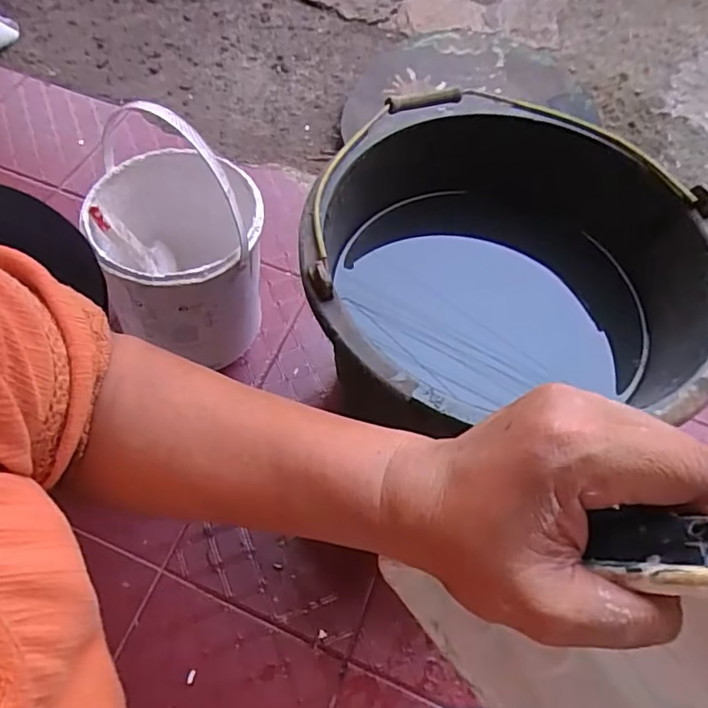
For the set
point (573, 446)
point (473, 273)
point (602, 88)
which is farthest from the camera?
point (602, 88)

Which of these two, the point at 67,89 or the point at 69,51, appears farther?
the point at 69,51

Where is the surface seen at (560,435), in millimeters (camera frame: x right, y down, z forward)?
(65, 26, 198)

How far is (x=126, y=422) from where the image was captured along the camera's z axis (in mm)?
281

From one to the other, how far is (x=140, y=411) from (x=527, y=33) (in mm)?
1150

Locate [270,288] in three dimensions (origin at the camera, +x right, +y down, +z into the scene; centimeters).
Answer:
(-10.8, -8.3, 73.3)

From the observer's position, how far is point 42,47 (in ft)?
3.08

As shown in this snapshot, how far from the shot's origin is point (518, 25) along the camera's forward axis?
3.739 feet

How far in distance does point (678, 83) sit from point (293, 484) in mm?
1186

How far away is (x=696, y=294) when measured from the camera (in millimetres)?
496

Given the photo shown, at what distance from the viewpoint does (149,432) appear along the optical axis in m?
0.28

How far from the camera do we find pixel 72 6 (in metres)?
0.99

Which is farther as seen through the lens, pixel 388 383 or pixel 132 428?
pixel 388 383

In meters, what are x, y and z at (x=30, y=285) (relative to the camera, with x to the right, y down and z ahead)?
(-0.160, -0.034, 0.274)

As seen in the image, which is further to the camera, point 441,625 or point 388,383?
point 388,383

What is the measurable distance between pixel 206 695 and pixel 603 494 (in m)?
0.47

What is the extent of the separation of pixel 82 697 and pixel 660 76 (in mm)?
1281

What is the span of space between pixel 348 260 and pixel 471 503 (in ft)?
1.30

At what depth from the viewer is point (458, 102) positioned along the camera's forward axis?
55.5 cm

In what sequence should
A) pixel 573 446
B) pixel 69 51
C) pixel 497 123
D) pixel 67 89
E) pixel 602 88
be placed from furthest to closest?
pixel 602 88 > pixel 69 51 > pixel 67 89 > pixel 497 123 > pixel 573 446

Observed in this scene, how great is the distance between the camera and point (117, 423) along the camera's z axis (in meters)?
0.28

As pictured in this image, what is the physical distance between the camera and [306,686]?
0.54 meters

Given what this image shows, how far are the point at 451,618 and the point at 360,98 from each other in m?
0.85
